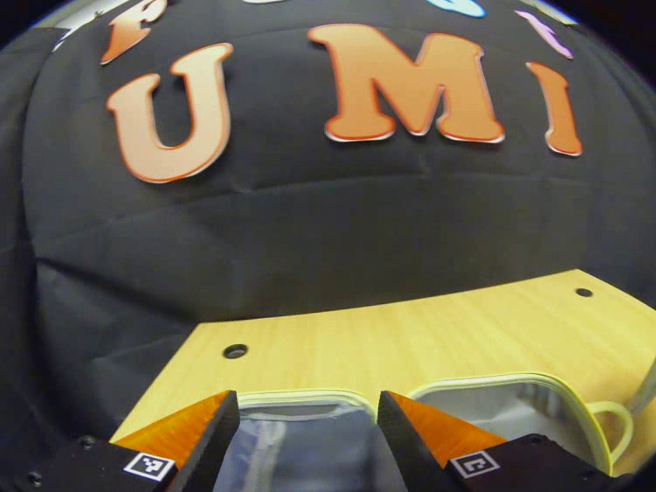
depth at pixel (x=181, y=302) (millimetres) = 609
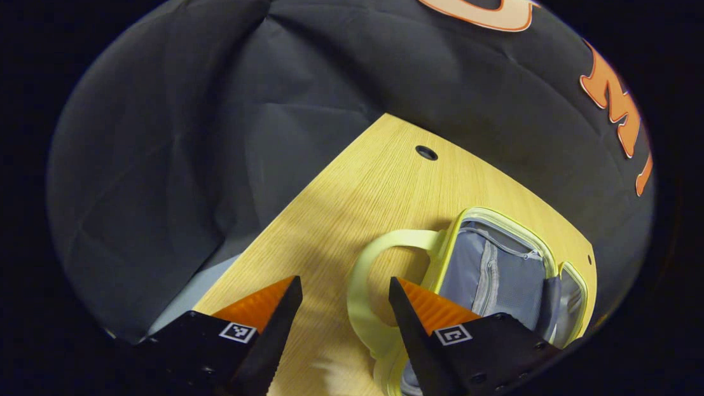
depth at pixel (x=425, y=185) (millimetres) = 361
